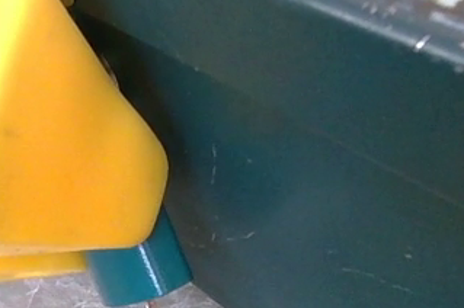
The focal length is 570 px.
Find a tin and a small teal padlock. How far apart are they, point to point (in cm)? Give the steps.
Tin: pixel (412, 143), depth ~ 5.7 cm
Small teal padlock: pixel (138, 270), depth ~ 8.8 cm
Gap in the image plane ~ 3.4 cm
Depth gap = 8.8 - 5.7 = 3.1 cm
Distance = sqrt(gap in the image plane**2 + depth gap**2) = sqrt(3.4**2 + 3.1**2) = 4.6 cm
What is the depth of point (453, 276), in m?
0.068
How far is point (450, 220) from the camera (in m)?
0.061
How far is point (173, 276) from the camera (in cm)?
8.9
